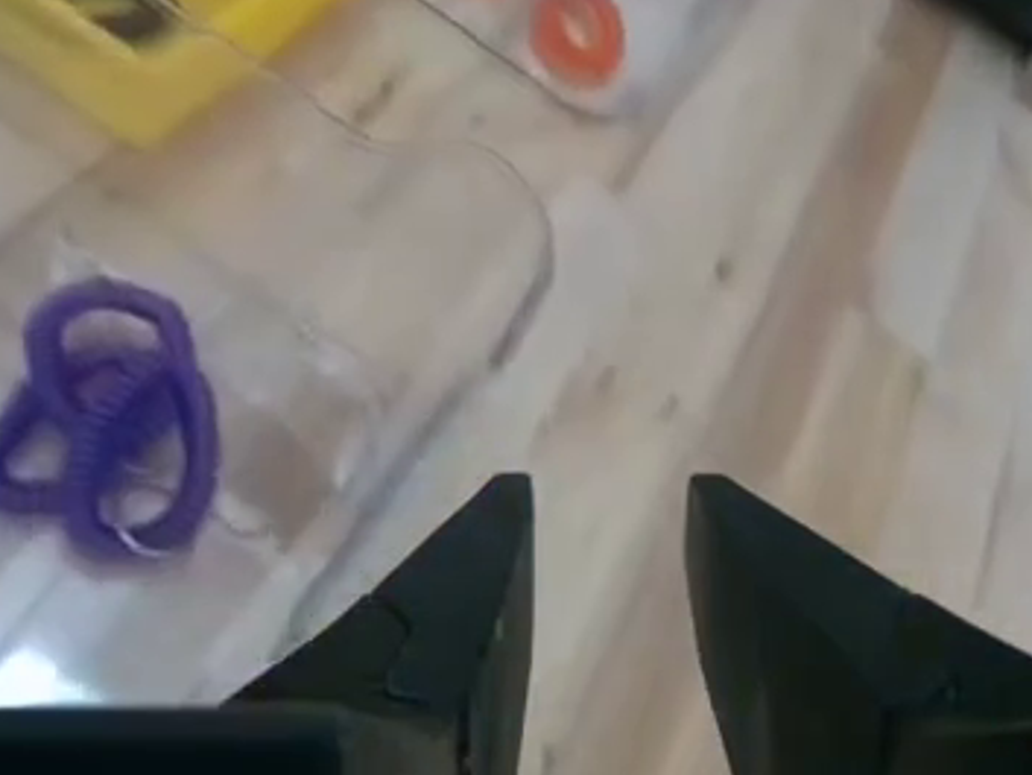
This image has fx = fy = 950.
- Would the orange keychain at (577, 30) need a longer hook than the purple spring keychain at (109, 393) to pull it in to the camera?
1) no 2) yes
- 2
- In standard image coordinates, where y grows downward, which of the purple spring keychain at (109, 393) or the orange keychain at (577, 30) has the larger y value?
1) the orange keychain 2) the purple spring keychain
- 2
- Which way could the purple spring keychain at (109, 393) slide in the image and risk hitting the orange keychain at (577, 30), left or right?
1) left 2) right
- 2
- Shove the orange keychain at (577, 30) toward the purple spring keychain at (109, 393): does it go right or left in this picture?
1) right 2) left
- 2
